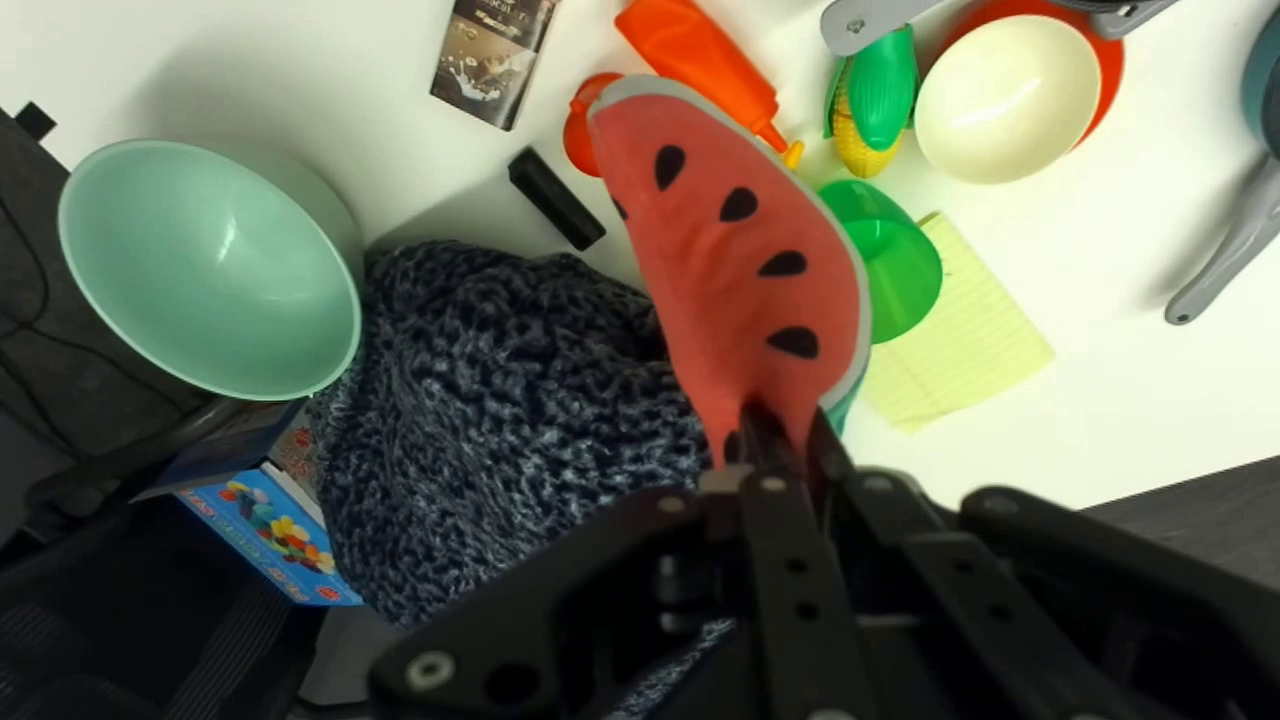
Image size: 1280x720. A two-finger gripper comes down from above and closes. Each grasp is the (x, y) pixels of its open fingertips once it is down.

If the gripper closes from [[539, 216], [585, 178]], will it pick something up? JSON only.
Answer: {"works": true}

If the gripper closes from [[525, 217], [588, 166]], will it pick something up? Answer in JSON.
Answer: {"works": true}

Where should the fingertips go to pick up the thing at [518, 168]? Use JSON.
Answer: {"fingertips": [[533, 226], [587, 162]]}

